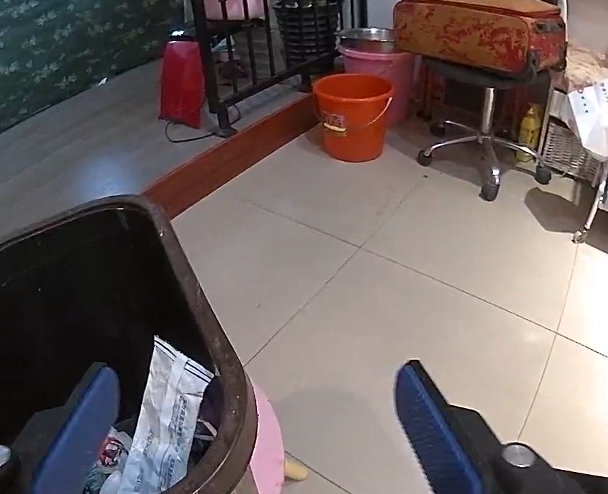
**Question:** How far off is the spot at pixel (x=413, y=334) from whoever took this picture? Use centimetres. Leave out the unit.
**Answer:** 97.6

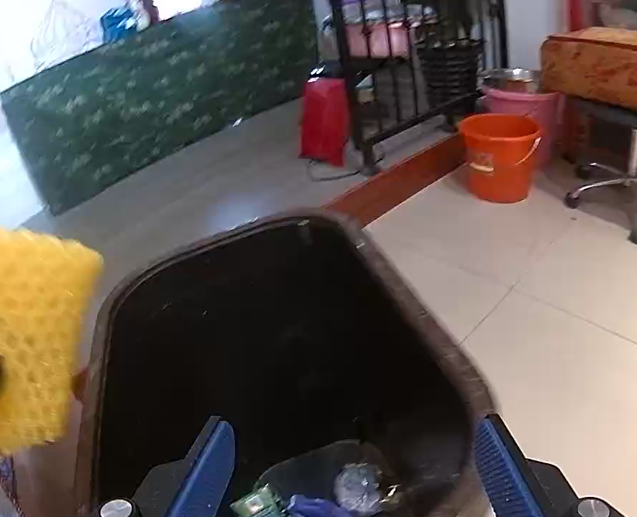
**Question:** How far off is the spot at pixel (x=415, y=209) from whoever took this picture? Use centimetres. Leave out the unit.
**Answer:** 152.6

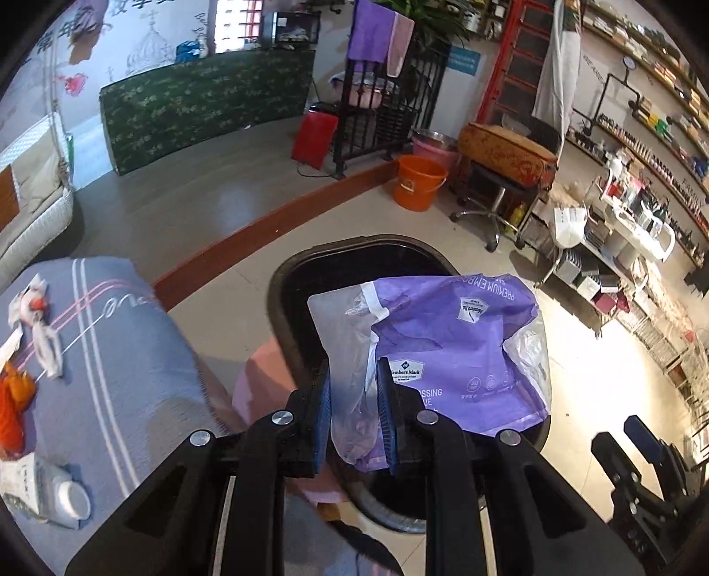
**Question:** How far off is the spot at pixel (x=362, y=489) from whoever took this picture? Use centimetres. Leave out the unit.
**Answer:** 14.6

